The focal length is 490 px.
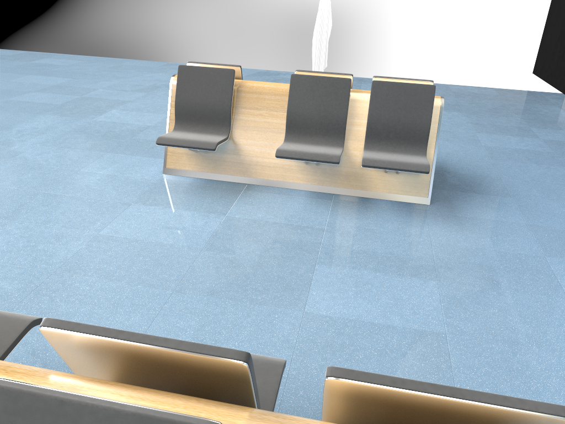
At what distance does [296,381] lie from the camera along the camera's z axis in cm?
217

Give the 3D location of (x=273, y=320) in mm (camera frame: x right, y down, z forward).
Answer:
(-44, 564, 2545)

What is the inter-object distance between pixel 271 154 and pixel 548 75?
737 centimetres

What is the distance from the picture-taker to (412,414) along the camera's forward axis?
1.05 m

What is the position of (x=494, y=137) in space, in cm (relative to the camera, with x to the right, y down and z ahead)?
(249, -88, 575)

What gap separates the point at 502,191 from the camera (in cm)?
426

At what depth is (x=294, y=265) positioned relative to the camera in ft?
9.96

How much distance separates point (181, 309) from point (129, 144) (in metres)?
2.84

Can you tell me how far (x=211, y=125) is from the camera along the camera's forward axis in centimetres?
414

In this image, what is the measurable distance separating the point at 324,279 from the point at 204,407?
1.92 m

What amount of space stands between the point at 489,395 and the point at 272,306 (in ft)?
5.76

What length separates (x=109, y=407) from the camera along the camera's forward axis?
0.90 meters

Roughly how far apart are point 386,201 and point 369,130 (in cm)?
58

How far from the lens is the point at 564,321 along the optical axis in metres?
2.64

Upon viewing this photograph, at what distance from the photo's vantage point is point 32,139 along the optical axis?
497 cm

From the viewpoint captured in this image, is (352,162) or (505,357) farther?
(352,162)

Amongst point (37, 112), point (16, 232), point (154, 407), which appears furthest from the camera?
point (37, 112)

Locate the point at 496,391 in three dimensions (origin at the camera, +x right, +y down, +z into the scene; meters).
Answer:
(0.95, 0.79, 2.17)

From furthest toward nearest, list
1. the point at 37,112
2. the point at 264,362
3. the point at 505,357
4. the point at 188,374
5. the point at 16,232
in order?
the point at 37,112 → the point at 16,232 → the point at 505,357 → the point at 264,362 → the point at 188,374

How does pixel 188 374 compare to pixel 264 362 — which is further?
pixel 264 362

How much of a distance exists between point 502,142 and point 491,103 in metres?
2.06

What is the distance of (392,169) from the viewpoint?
141 inches

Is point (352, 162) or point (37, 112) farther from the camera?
point (37, 112)
